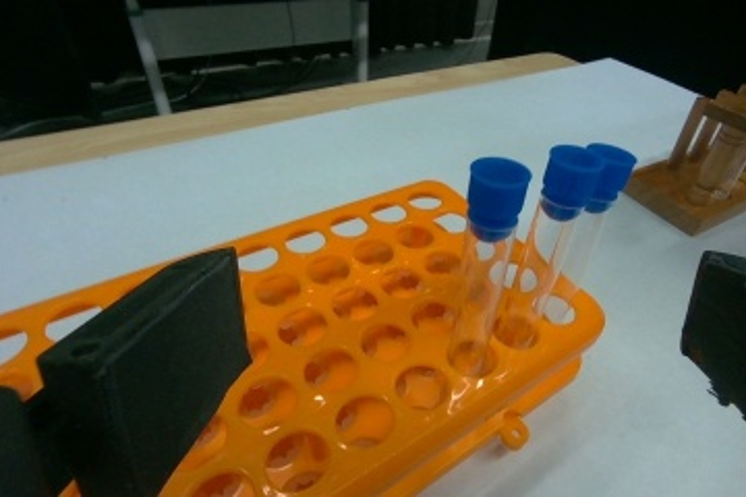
1. what depth is the blue screw cap at (575,166) at
Tell me briefly.
The blue screw cap at (575,166) sits about 12.9 cm away.
2. width check, the blue screw cap at (575,166) vs 3 cm: is it wider
True or false?
False
3. Determine the length of the blue screw cap at (575,166). Tell me briefly.
Estimated 2.2 cm.
4. The blue-capped tube at (498,174) vs the orange rack, which is nearer the lens? Tell me briefly.
It's the blue-capped tube.
